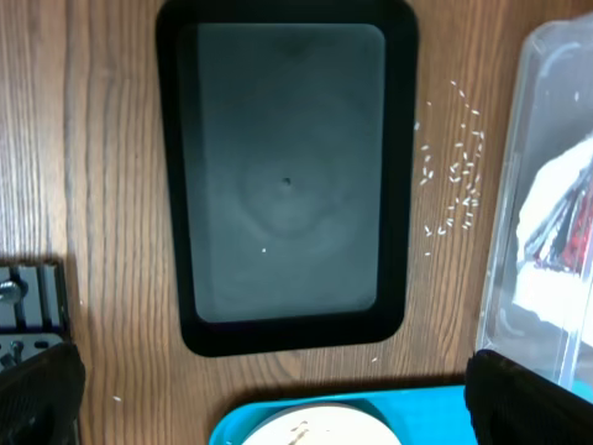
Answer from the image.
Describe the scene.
A black-rimmed rectangular tray lies on a brown wood-grain surface, with small white bits scattered to its right. A clear plastic container holding something white and red is at the right edge, and a ridged black object is at the left. At the bottom, a bright blue object with a round white part sits between two dark gripper fingers.
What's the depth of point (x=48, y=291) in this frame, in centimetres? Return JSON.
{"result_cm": 30.6}
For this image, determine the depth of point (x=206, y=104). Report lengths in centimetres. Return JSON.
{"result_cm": 31.3}
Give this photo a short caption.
A dark rectangular tray sits on a wood-grain surface beside a scatter of tiny white pieces.
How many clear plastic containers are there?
There is one clear plastic container, on the right.
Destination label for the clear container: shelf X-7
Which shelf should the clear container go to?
The clear container should go to shelf X-7.
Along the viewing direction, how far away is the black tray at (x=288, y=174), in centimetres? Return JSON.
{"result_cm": 33.8}
